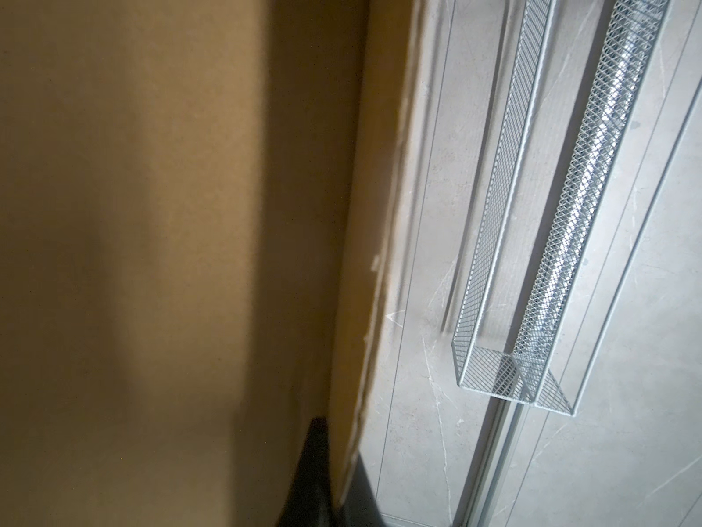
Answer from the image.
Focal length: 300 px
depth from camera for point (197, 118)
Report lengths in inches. About 3 inches.
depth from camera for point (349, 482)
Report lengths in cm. About 7 centimetres.
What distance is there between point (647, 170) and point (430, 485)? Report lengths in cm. About 59 centimetres.
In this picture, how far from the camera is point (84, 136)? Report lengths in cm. About 7 centimetres.
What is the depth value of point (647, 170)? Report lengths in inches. About 15 inches.
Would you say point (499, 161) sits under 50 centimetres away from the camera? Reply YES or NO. YES.
